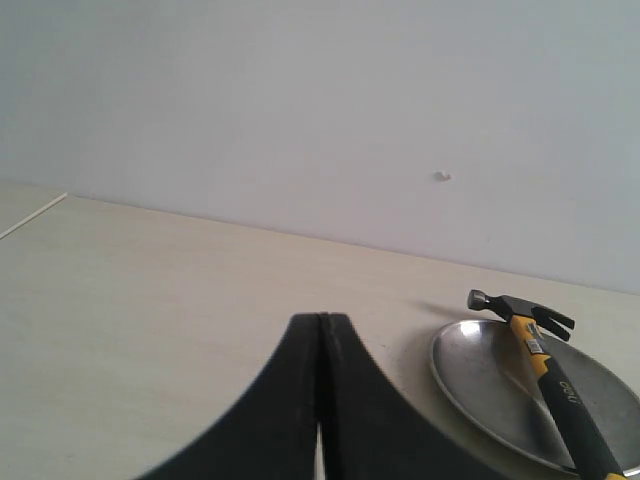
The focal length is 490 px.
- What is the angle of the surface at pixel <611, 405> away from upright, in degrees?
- 77 degrees
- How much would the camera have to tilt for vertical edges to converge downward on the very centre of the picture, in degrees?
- 66 degrees
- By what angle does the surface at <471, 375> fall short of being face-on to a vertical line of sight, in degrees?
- 8 degrees
